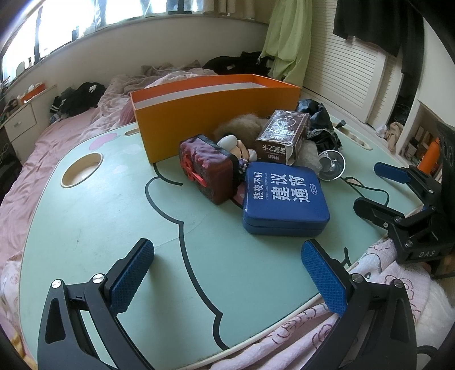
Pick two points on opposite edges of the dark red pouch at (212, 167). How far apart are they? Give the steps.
Real size ≈ 6.4 cm
Endpoints: (184, 140), (236, 191)
Size in pixels = sqrt((236 - 184)^2 + (191 - 140)^2) = 73 px
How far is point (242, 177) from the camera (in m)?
0.139
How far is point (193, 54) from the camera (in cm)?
97.8
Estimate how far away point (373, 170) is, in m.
0.173
